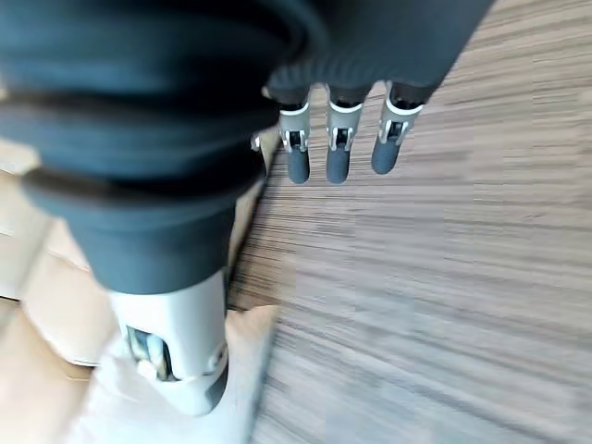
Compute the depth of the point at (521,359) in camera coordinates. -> 50.2 cm
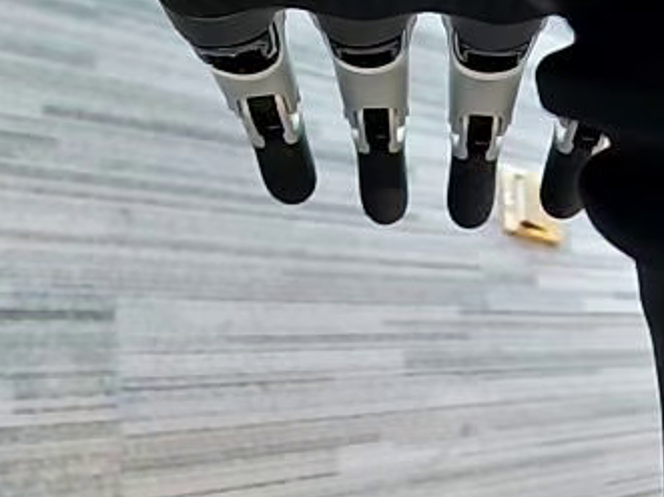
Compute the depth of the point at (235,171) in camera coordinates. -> 73.7 cm
